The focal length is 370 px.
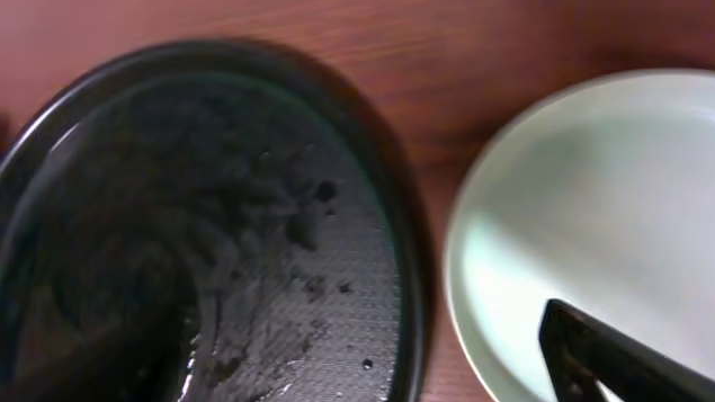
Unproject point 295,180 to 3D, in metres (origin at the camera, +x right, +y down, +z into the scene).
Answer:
(-0.041, -0.013, 0.240)

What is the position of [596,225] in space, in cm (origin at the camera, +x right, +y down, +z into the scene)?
(12.4, 1.3, 19.0)

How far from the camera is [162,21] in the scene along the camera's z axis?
29.5 cm

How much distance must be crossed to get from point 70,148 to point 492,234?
0.327 metres

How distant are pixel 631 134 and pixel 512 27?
0.092 metres

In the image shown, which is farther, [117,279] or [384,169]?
[117,279]

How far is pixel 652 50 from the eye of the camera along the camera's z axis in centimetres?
20.0

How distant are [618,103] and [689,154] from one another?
42 millimetres

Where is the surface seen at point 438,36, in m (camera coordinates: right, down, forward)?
(0.052, -0.105, 0.233)

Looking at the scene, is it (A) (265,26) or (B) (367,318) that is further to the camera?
(A) (265,26)

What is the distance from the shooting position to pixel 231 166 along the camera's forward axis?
0.834 ft

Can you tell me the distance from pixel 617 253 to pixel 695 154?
60mm

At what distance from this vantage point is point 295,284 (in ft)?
0.753

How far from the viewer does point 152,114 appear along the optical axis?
27.7 cm

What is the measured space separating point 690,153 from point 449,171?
0.380 ft

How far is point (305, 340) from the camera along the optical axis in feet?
0.729

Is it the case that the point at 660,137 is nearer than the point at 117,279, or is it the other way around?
the point at 660,137

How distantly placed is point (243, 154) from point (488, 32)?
178mm

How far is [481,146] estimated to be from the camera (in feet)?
0.709

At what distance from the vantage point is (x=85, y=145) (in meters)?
0.289

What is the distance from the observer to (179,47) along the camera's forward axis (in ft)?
0.856
